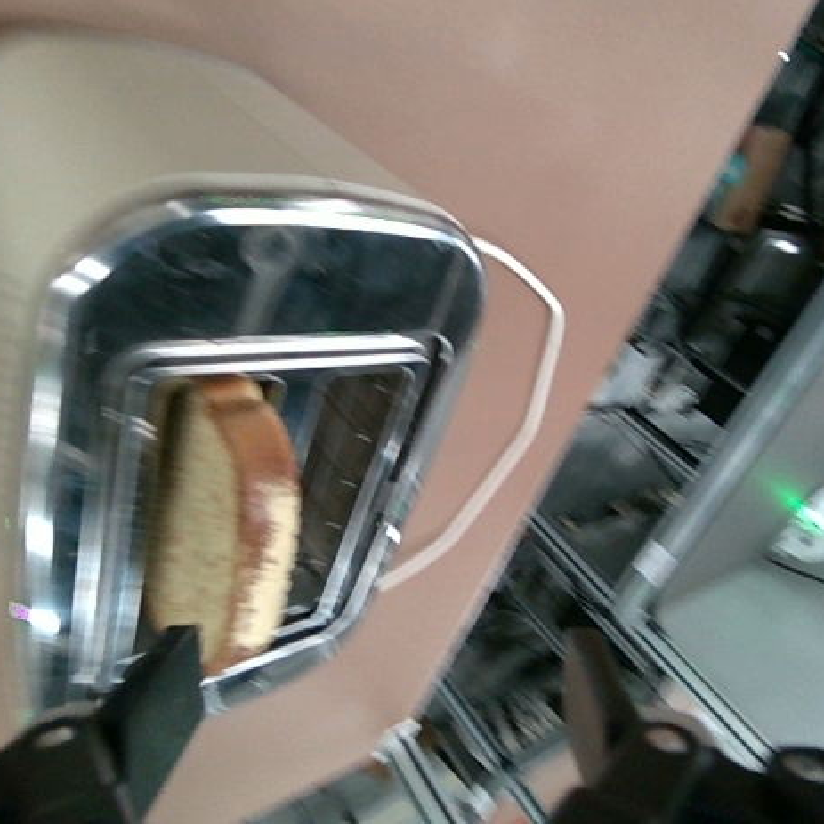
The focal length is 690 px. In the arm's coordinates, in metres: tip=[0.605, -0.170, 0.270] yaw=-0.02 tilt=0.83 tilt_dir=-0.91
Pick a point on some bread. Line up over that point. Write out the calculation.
Bread: pixel (226, 513)
Where the gripper would land: (290, 510)
Gap right in the image: about -0.016 m
Gap up in the image: about -0.001 m
Image right, in the arm's axes = (cos(yaw), sin(yaw)) = (cos(-0.02), sin(-0.02)) = (1.000, -0.020)
Image up, in the arm's axes = (-sin(yaw), cos(yaw)) = (0.020, 1.000)
Move = gap right * image right + gap up * image up = -0.016 * (1.000, -0.020) + (-0.001) * (0.020, 1.000) = (-0.016, -0.001) m
New position = tip + move = (0.605, -0.170) + (-0.016, -0.001) = (0.589, -0.171) m
Distance to move = sqrt((-0.016)^2 + (-0.001)^2) = 0.016 m
Already lined up (within 0.02 m)? 0.016 < 0.02, so yes
